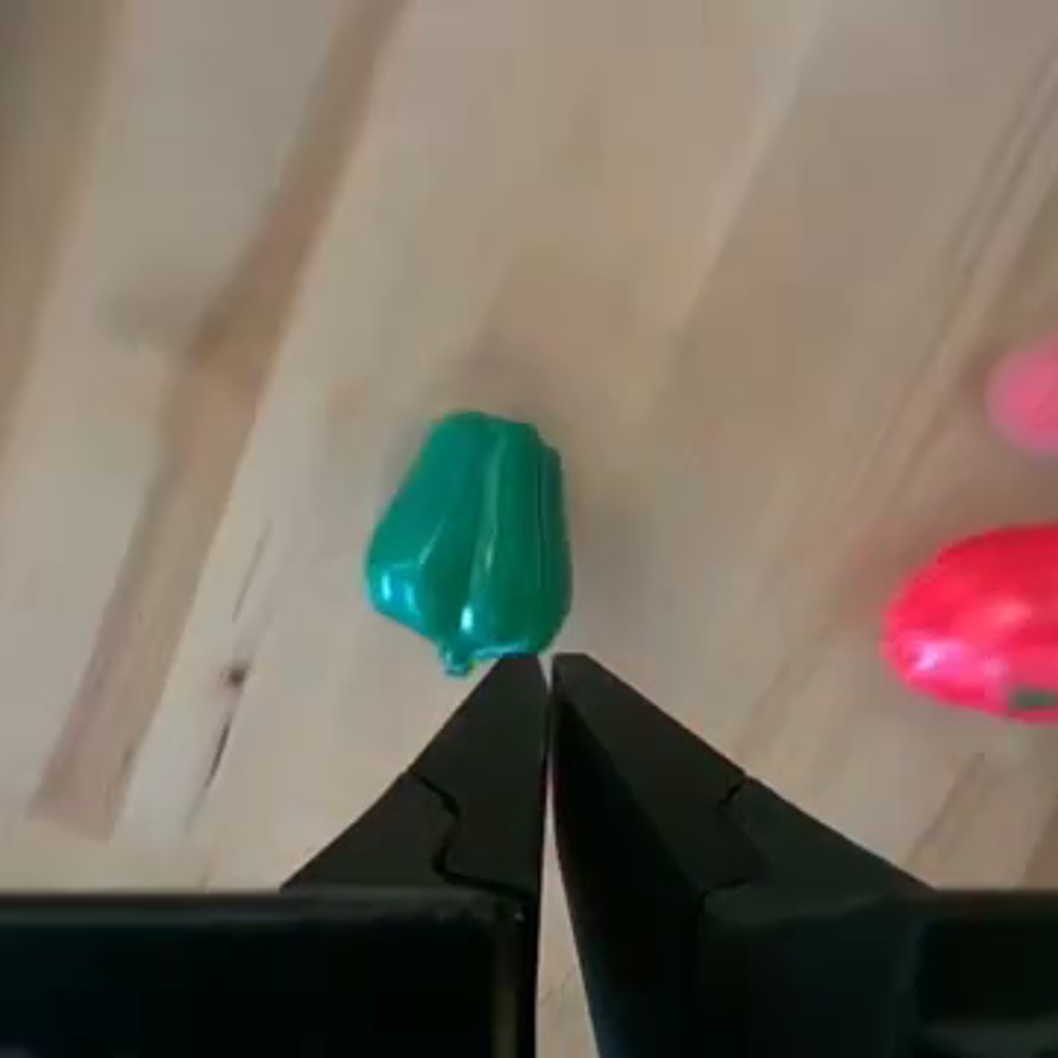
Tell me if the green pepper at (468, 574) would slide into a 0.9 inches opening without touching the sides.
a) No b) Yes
a
